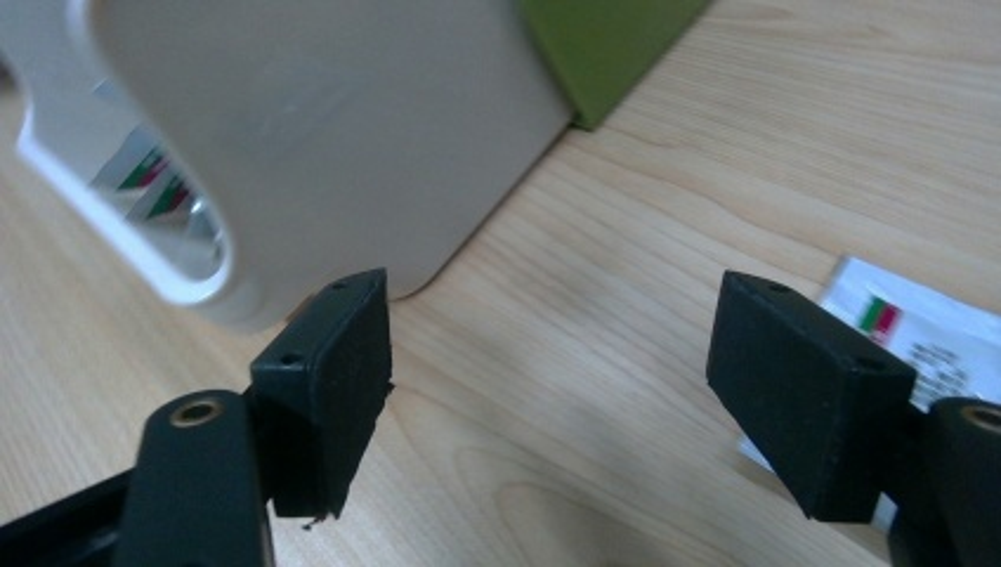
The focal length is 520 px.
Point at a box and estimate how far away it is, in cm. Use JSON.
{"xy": [341, 128], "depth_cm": 11.5}
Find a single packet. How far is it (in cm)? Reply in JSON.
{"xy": [933, 336], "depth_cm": 12.7}
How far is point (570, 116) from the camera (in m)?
0.19
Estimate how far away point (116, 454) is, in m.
0.16
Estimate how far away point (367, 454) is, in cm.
14.4
